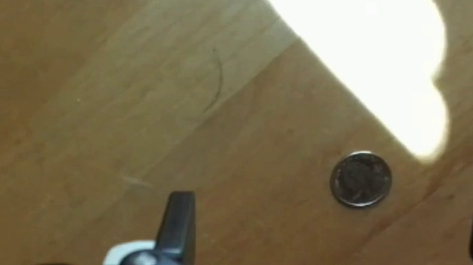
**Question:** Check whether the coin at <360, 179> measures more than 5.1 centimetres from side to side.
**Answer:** No.

